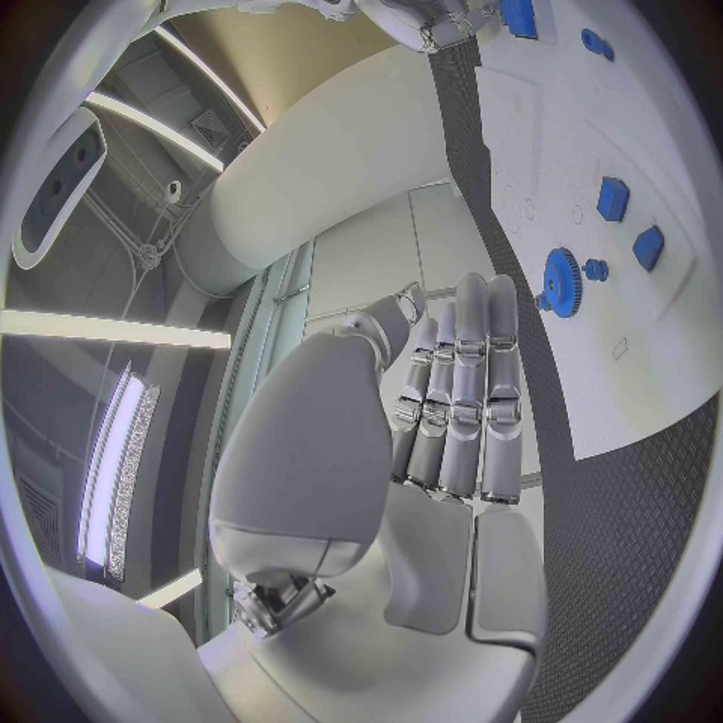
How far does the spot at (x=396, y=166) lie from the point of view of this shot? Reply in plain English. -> Measured from the camera, the spot at (x=396, y=166) is 103.0 cm away.
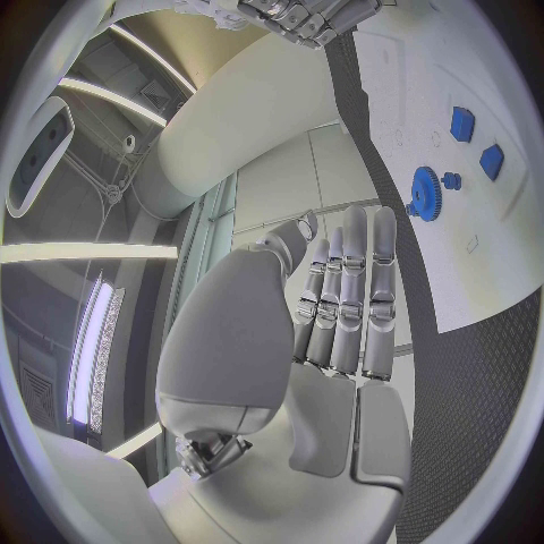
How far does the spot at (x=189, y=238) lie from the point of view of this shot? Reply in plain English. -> Measured from the camera, the spot at (x=189, y=238) is 143.9 cm away.
